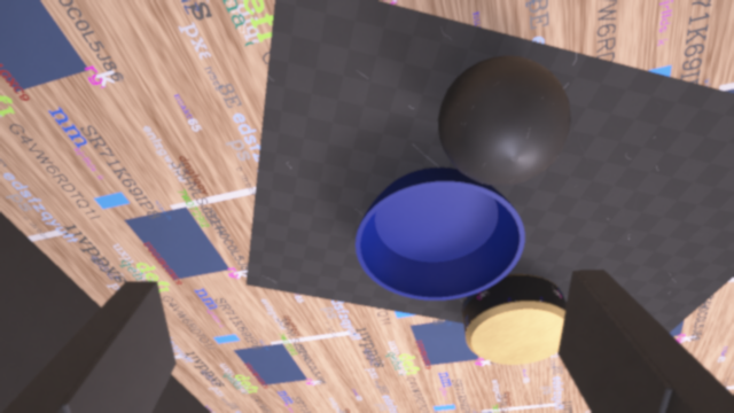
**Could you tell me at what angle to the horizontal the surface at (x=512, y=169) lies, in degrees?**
13

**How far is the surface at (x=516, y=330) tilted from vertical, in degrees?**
90

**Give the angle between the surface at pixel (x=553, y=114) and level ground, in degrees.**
48

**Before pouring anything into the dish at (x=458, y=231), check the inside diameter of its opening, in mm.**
107

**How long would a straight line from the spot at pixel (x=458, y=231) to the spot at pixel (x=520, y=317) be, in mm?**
84

